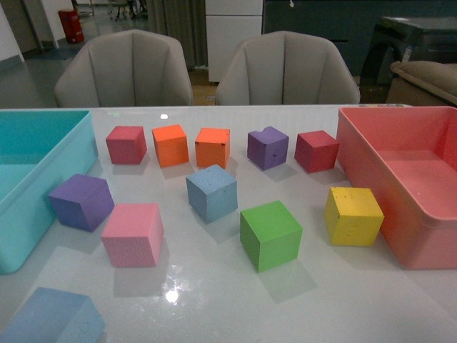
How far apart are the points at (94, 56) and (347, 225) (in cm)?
98.7
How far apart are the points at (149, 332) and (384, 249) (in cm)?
33.1
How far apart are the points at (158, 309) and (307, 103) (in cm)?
86.8
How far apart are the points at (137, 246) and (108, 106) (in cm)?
77.0
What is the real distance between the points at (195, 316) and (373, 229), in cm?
26.6
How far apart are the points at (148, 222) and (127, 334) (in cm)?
12.8
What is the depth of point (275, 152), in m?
0.559
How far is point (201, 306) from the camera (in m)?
0.334
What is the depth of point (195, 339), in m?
0.309
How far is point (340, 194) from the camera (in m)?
0.408
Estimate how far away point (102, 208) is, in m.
0.430
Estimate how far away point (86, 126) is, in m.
0.522
